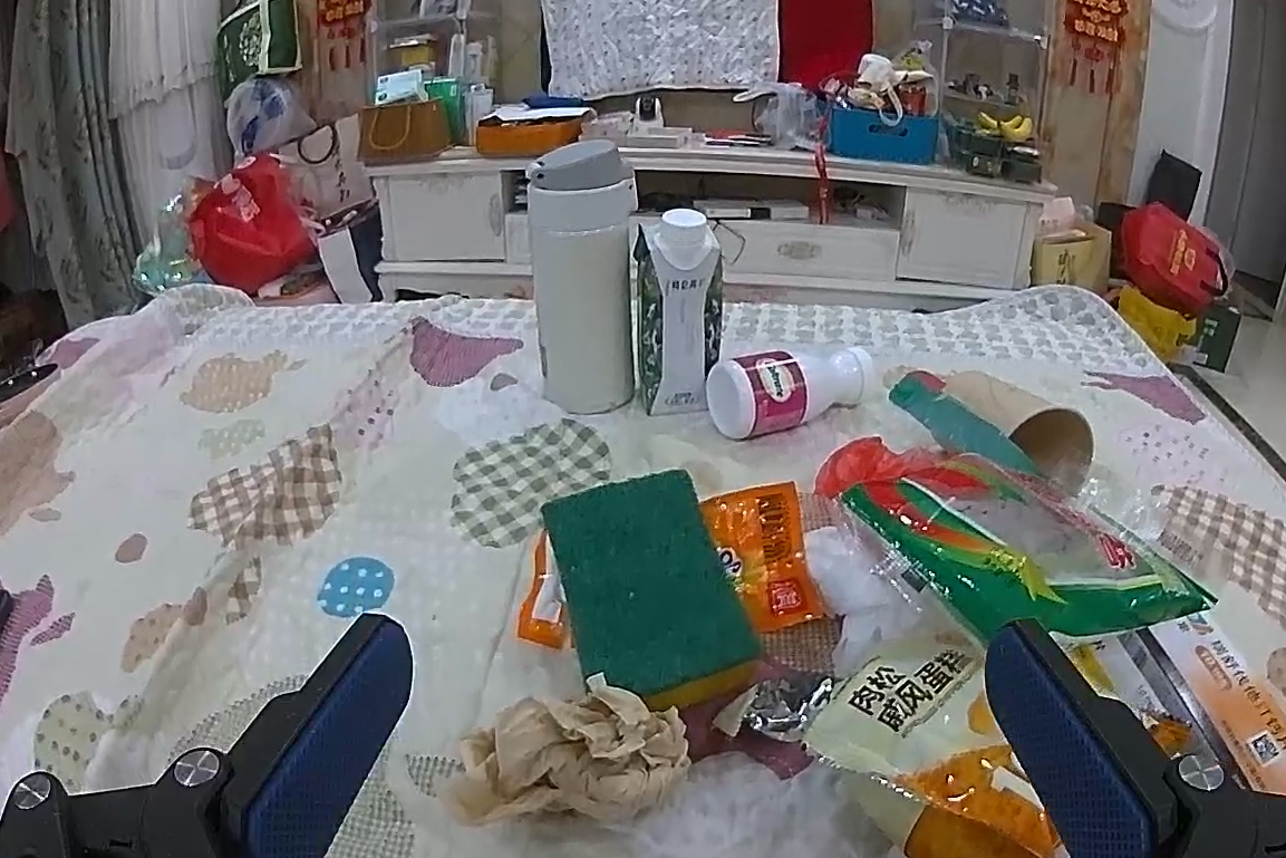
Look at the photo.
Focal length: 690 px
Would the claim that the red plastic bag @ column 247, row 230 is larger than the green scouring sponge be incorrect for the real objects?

no

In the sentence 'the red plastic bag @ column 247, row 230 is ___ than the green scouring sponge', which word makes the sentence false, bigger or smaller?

smaller

